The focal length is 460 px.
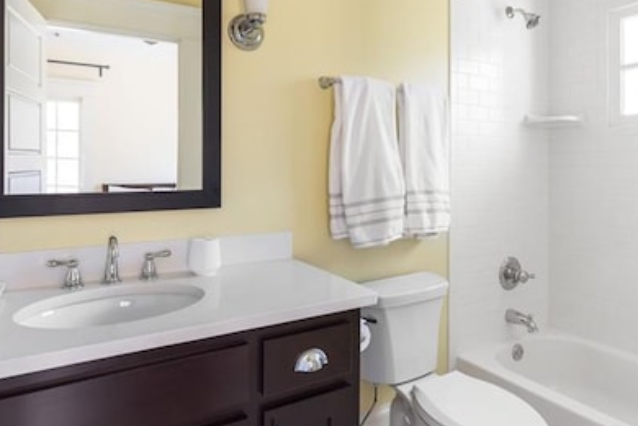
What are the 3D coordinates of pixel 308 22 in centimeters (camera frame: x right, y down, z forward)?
(-4, -74, 176)

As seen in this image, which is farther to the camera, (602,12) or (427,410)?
(602,12)

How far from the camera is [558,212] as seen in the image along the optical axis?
248 centimetres

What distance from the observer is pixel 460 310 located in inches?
87.3

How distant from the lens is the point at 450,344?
2194 mm

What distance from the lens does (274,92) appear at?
1.71 metres

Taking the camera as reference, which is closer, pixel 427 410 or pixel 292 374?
pixel 292 374

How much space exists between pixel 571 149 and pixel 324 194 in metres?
1.46

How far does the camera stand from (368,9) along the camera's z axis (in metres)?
1.88

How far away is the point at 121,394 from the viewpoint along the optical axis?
3.27 ft

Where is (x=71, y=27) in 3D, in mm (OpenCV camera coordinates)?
(-742, -562, 1411)

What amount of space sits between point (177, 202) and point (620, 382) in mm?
2177

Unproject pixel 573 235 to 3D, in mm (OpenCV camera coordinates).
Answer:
(1364, 114, 2417)

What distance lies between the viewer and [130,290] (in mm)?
1393

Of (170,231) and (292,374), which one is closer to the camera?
(292,374)

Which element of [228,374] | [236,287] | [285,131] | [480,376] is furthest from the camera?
[480,376]

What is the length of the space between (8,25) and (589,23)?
2.48m

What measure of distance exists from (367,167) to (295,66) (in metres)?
0.48

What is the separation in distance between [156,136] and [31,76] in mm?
370

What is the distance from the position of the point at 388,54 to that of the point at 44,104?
1.28 metres

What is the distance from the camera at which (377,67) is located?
1.92 metres

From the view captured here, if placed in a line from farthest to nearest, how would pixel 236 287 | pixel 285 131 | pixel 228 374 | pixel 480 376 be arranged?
pixel 480 376, pixel 285 131, pixel 236 287, pixel 228 374

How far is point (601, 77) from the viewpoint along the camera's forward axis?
222 centimetres
